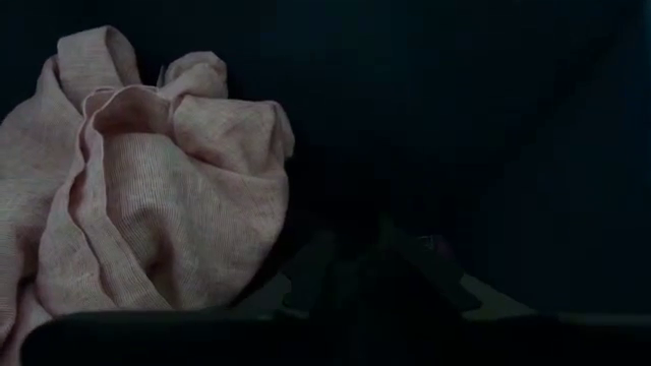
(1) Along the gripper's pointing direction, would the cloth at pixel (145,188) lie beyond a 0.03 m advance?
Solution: yes
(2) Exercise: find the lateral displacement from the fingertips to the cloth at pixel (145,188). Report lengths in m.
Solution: I'd say 0.101 m to the left.
